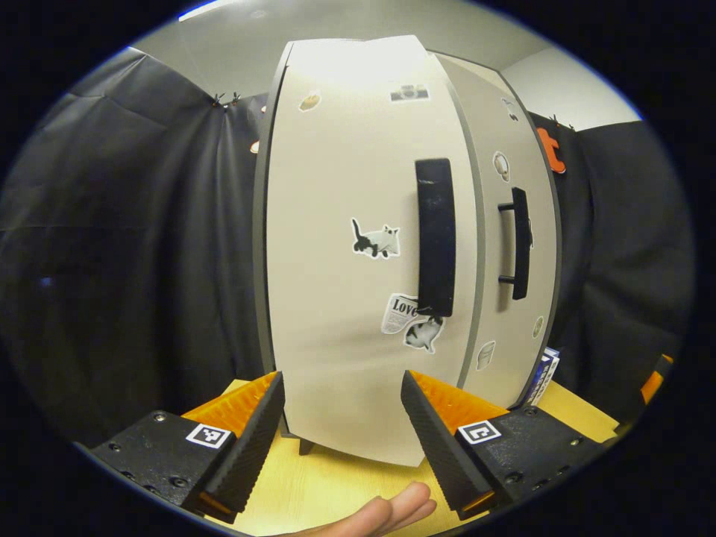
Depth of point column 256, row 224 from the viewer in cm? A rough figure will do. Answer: 28 centimetres.
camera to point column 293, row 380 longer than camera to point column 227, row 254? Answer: No.
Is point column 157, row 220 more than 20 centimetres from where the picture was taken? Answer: Yes.
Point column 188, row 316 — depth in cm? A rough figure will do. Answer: 62 centimetres.
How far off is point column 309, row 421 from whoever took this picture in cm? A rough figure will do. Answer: 30 centimetres.
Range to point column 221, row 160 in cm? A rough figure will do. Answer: 77 centimetres.
